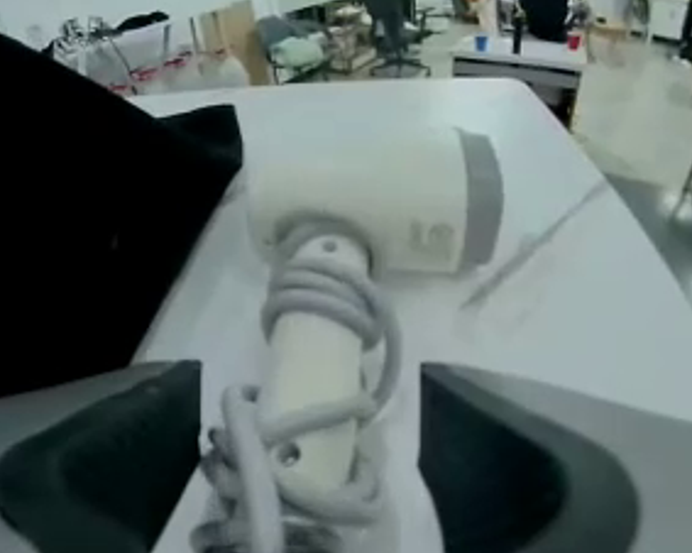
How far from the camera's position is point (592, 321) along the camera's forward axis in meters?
0.17

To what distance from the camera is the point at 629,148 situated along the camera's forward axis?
2.09 metres

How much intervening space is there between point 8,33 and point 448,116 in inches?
98.21

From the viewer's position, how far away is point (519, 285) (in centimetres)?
18.9

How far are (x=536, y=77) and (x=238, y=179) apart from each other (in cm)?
159.0

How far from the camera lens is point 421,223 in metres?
0.16

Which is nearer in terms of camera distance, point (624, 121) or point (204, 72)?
point (204, 72)

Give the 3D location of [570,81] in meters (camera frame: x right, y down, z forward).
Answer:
(0.966, -0.751, 1.287)

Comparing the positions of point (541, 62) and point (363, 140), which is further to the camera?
point (541, 62)

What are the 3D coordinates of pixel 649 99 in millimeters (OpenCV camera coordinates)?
(2802, -1405, 2615)

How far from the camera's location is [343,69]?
3.51m

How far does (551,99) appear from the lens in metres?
1.61

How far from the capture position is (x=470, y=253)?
0.17m

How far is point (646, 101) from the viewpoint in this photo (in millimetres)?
2592

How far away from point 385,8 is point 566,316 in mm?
3560

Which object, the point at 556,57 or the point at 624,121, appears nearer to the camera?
the point at 556,57

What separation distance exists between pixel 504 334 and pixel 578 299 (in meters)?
0.05
